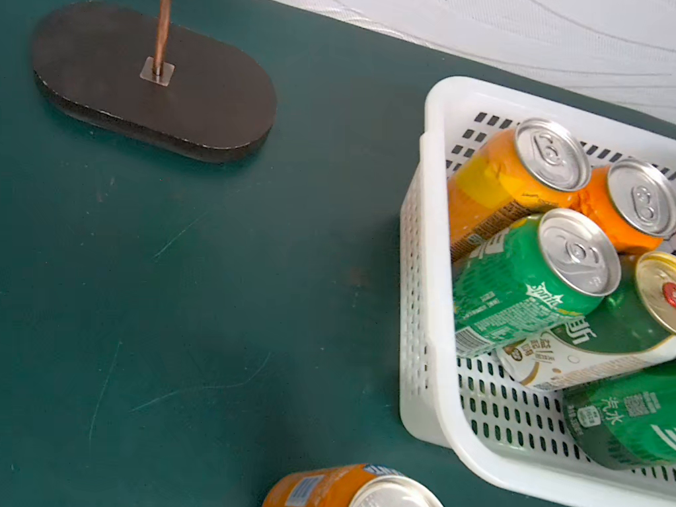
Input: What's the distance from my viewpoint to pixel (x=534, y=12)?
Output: approximately 551 mm
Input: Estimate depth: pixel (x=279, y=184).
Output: approximately 392 mm
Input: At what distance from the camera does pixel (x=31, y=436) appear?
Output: approximately 229 mm
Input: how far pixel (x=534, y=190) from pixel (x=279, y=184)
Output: approximately 182 mm
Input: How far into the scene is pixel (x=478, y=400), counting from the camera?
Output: approximately 374 mm
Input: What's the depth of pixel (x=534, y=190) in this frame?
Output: approximately 327 mm
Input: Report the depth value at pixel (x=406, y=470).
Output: approximately 328 mm
